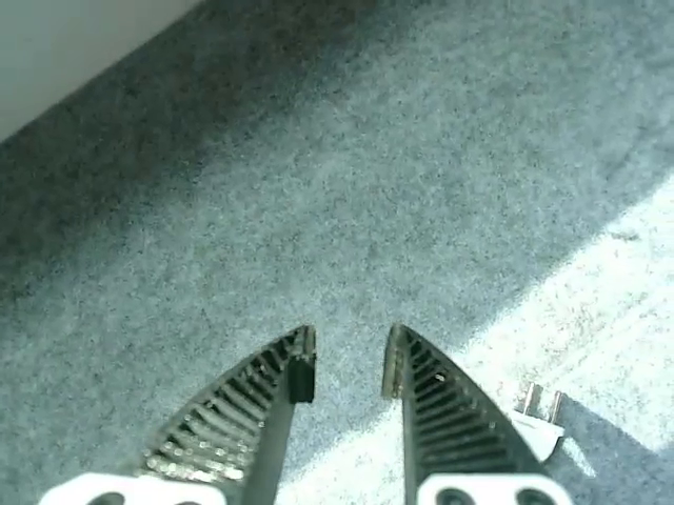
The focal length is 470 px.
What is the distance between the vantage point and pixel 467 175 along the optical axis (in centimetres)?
26.6

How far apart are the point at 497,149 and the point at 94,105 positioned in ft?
0.83

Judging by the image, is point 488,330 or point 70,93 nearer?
point 488,330

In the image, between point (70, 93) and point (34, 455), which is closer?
point (34, 455)

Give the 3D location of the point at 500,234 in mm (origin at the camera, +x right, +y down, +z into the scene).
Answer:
(81, -11, 255)

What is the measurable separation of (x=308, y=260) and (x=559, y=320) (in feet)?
0.44

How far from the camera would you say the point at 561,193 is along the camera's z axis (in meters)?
0.26

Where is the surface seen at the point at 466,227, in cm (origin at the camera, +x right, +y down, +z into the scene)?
(6.4, -1.4, 25.8)

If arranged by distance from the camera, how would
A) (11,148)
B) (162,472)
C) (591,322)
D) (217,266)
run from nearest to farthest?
(162,472) < (591,322) < (217,266) < (11,148)

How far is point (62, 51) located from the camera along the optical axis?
28.6cm

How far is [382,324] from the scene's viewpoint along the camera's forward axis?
0.819ft

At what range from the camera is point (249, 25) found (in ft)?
1.02

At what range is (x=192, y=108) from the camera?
298 mm

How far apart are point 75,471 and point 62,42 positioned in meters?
0.24

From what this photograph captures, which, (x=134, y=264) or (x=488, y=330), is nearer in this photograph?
(x=488, y=330)

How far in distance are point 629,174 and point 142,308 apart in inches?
10.88

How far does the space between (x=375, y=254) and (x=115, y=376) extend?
0.16 metres

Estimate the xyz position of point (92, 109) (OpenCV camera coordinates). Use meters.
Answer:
(-0.166, -0.093, 0.307)

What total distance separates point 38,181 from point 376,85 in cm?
21.9

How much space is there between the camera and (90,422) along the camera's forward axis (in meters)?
0.26

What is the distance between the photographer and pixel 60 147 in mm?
303

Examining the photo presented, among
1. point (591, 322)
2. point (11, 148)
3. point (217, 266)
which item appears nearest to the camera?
point (591, 322)

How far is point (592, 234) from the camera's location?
249 mm
